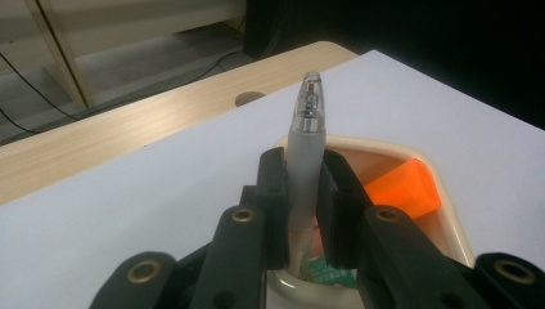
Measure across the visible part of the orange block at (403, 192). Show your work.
Actual span ≈ 2.3 cm
Edges: (391, 170), (417, 216)
Apparent span = √((417 − 391)² + (216 − 170)²) = 53 px
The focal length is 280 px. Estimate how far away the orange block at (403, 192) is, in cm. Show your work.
Distance from the camera = focal length × actual span / apparent span = 280 × 2.3 / 53 = 12.2 cm
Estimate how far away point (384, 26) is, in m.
1.016
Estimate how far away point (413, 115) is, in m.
0.352
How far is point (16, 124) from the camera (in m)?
1.160
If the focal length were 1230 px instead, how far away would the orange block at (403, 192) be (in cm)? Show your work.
Distance from the camera = focal length × actual span / apparent span = 1230 × 2.3 / 53 = 53.4 cm
